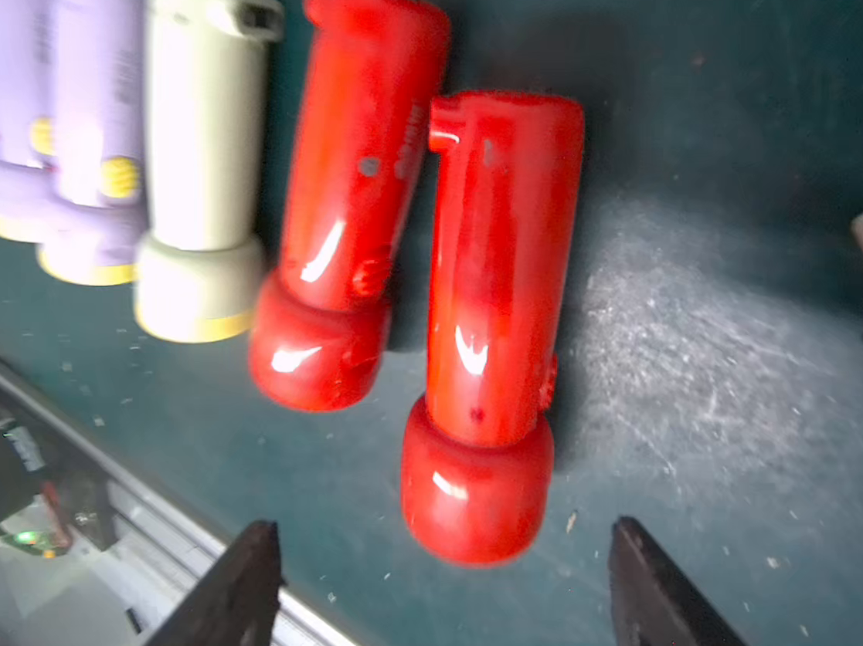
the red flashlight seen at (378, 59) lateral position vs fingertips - left 1.6 cm
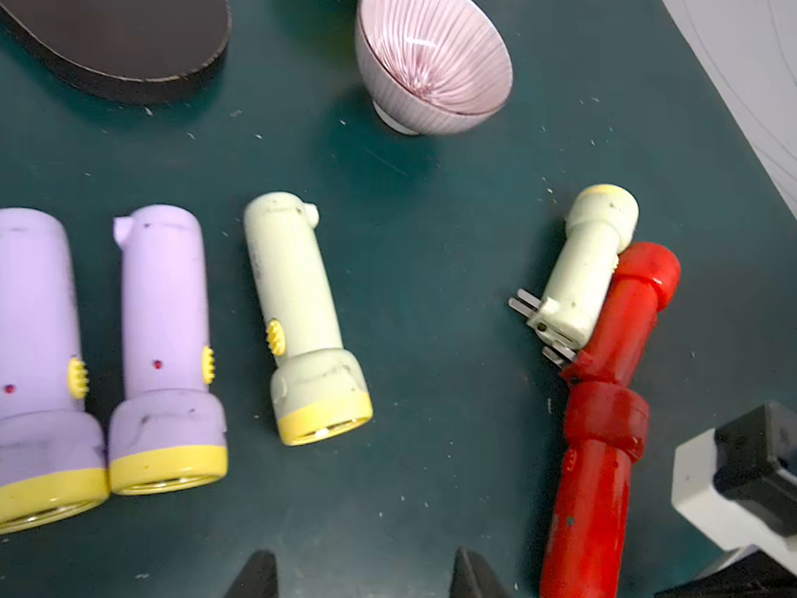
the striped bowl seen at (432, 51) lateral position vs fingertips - right 5.0 cm
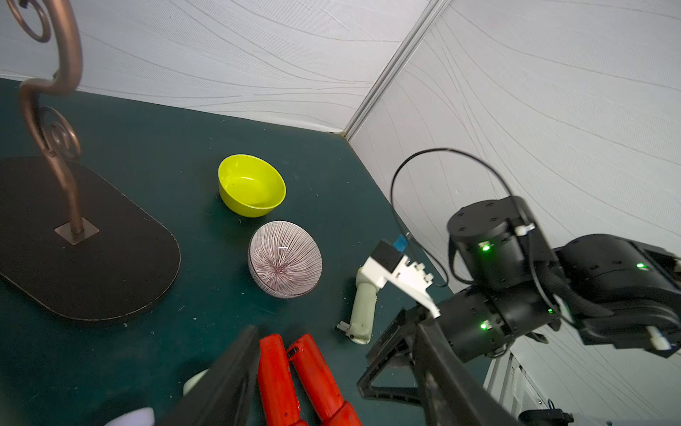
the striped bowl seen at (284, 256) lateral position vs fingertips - left 8.3 cm
